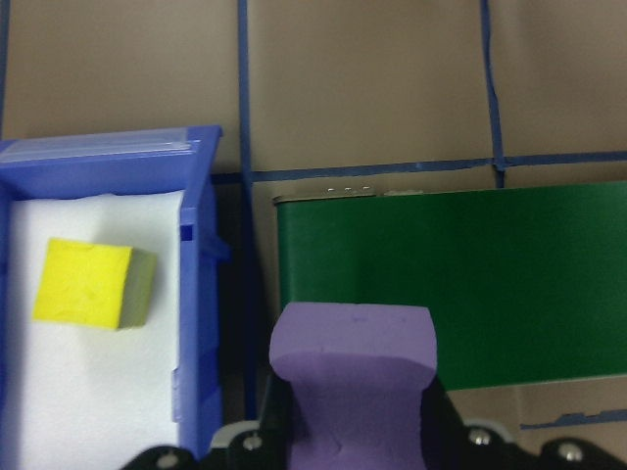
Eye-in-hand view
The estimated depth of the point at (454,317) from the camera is 29 cm.
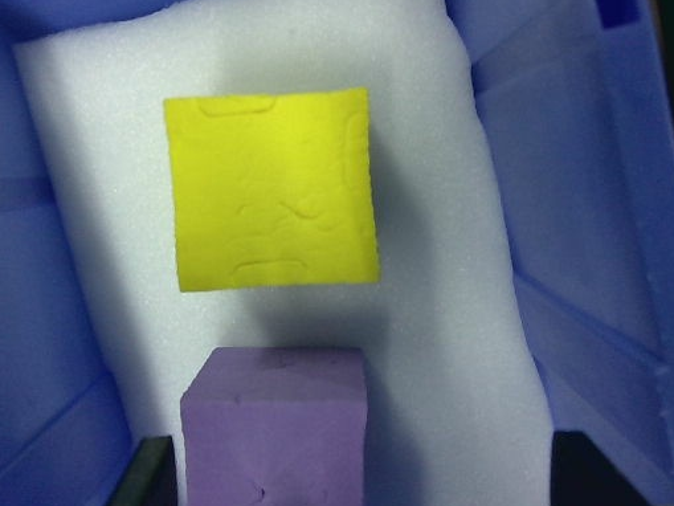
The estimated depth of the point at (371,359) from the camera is 25 cm.
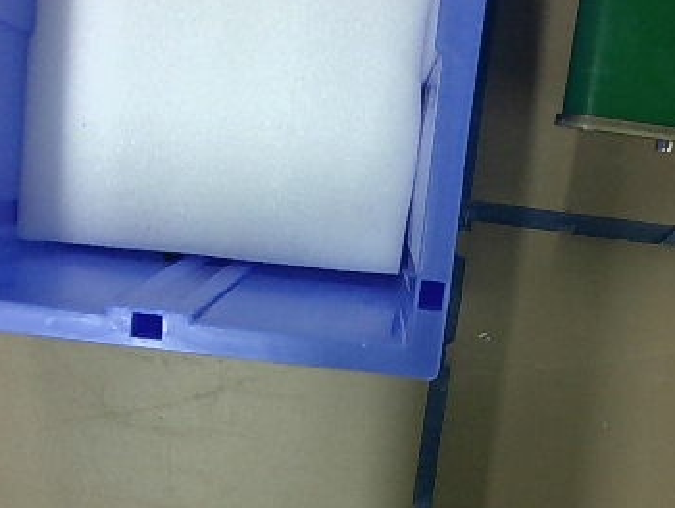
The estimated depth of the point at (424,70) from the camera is 39 cm.
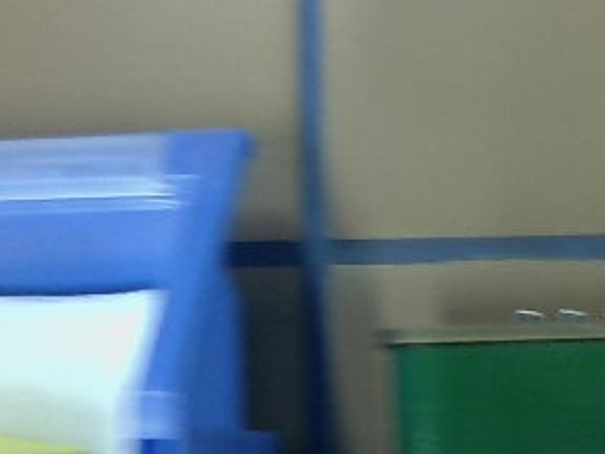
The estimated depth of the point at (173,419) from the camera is 24 cm.
